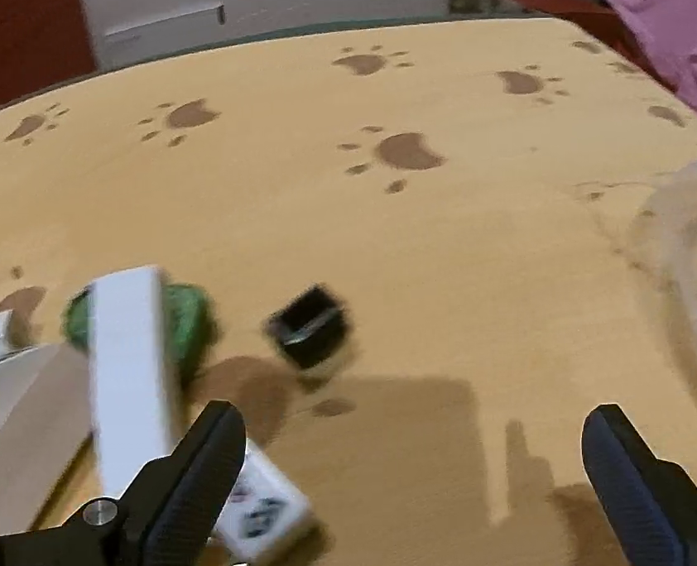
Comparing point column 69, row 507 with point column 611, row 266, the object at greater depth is point column 611, row 266.
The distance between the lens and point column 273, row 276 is 24 centimeters.
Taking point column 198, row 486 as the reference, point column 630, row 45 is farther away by 112 centimeters.
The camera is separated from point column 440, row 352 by 21 centimeters.
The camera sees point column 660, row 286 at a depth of 22 centimeters.
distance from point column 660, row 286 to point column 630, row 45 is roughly 137 centimeters
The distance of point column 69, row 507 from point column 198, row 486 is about 12 centimeters.
